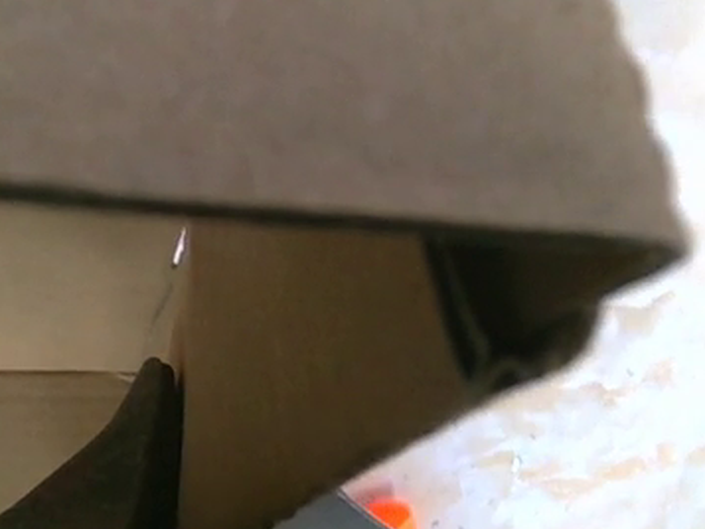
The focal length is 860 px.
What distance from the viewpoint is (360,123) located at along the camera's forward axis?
48 millimetres

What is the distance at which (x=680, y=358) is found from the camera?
297mm

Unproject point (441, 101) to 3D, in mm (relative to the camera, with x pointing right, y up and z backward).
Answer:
(5, 9, -50)

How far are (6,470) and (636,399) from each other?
20.0 centimetres

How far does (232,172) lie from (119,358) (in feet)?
0.588

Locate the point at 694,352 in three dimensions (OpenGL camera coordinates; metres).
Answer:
(0.110, -0.029, -0.298)

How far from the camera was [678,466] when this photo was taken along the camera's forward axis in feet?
1.027

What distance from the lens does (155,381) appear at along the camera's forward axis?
4.91 inches

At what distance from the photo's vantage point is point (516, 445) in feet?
0.928

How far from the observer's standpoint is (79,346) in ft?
0.677

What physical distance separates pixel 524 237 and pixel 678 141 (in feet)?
0.785

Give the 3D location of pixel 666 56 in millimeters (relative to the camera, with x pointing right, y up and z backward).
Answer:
(88, 59, -257)

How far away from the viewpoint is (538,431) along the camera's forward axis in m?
0.284

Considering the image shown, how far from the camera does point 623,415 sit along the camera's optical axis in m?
0.295

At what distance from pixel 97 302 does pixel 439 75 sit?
0.522 feet

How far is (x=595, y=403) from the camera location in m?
0.289
